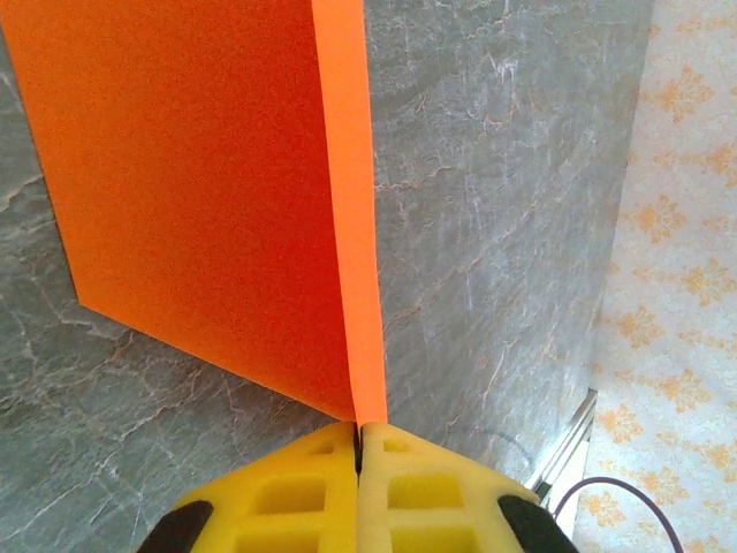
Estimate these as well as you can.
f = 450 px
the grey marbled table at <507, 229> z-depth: 0.267 m.
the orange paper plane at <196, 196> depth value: 0.074 m.
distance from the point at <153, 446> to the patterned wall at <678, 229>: 0.620 m.
